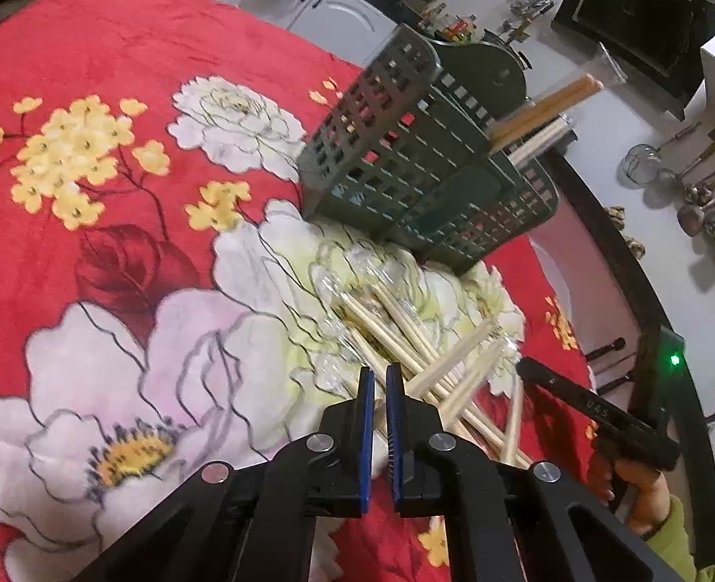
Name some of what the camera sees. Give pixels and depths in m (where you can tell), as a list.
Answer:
- dark green slotted holder (401,159): 0.178 m
- green sleeve (675,548)

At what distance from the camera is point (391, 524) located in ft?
0.395

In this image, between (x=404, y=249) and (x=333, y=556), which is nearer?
(x=333, y=556)

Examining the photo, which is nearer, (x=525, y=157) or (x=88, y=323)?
(x=88, y=323)

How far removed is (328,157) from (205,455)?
0.172 m

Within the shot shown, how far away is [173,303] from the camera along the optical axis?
0.115m

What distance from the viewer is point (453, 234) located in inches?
9.98

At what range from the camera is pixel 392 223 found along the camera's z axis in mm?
228

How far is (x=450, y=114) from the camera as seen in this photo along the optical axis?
153 mm

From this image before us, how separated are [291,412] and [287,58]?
372 mm

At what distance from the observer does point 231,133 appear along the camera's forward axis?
0.188 m

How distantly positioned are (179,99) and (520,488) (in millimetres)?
258

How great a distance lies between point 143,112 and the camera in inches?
5.80

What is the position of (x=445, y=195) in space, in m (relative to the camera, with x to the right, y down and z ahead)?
(0.058, -0.064, 0.212)

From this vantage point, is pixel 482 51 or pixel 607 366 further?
pixel 607 366

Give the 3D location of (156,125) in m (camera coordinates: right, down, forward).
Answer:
(-0.118, -0.096, 0.151)

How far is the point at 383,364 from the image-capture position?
6.71 inches

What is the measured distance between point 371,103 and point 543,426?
0.978ft
